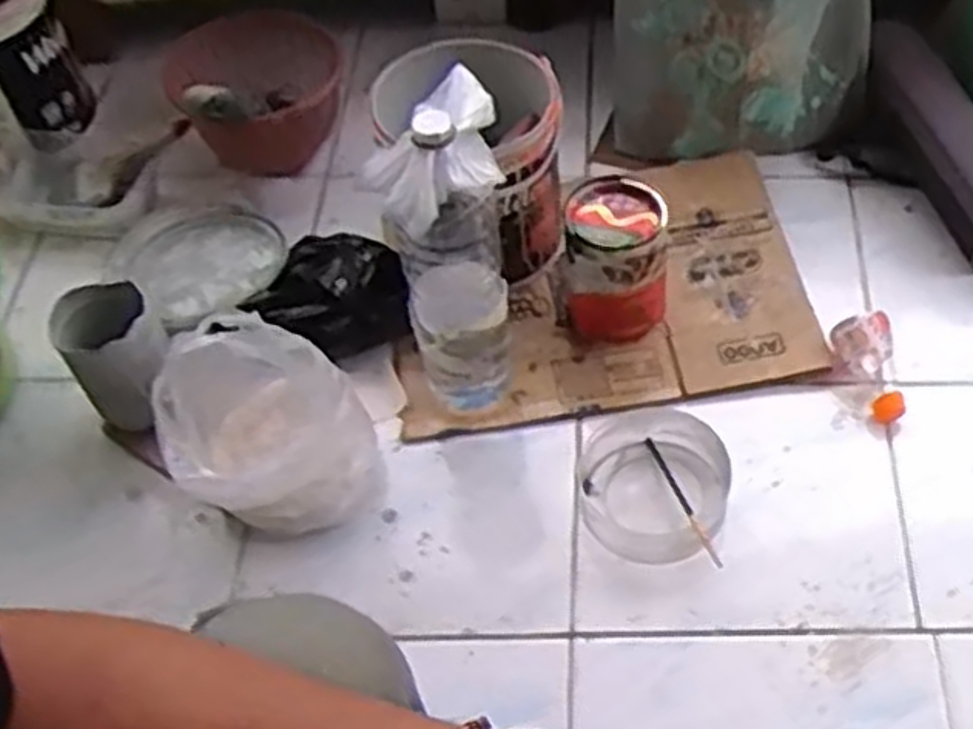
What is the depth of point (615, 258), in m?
0.989
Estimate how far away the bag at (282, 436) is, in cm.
93.3
